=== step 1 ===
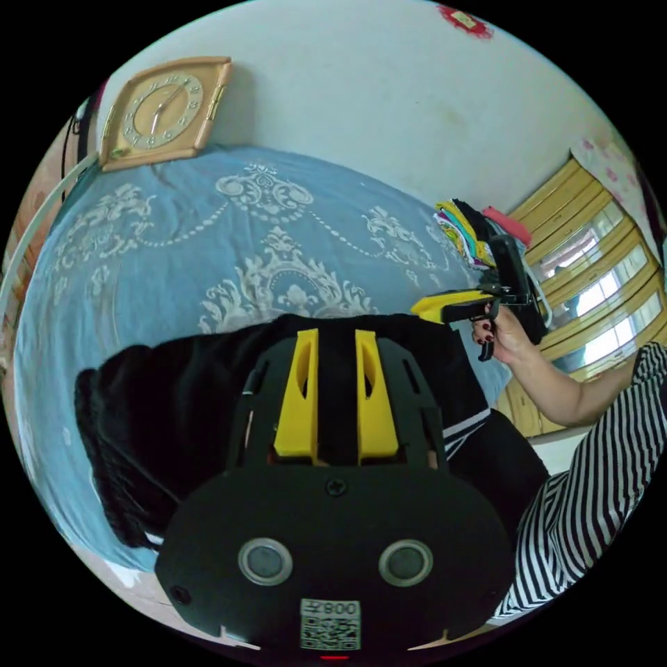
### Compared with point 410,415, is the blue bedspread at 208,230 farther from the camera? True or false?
true

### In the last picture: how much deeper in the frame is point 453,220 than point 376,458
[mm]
by 685 mm

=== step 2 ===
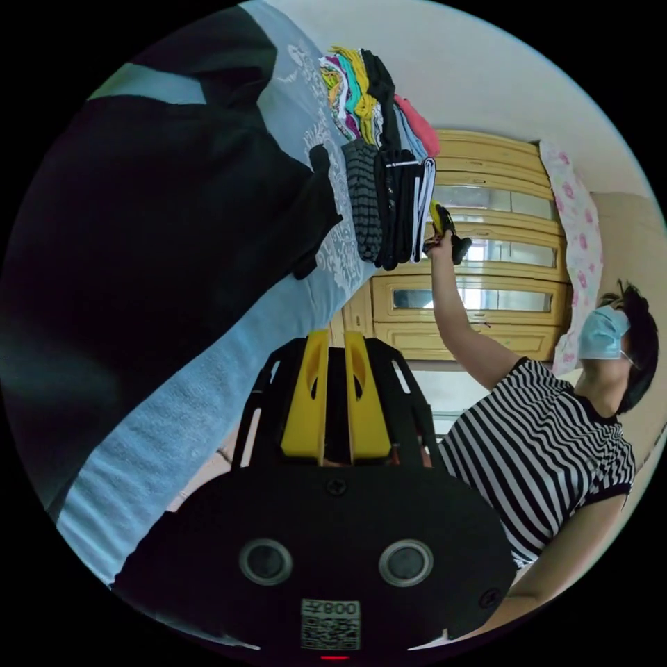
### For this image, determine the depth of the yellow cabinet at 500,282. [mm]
Looks like 1106 mm.

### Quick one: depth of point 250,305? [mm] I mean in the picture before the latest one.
262 mm, roughly.

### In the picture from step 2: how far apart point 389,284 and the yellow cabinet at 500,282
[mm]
Approximately 862 mm.

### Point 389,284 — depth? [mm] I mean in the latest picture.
Roughly 1413 mm from the viewpoint.

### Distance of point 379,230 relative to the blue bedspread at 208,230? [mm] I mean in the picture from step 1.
About 433 mm apart.

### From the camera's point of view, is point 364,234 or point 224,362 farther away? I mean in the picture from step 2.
My answer is point 364,234.

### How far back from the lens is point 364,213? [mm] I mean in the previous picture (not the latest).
I'd say 502 mm.

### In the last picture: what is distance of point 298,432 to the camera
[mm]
Around 68 mm.

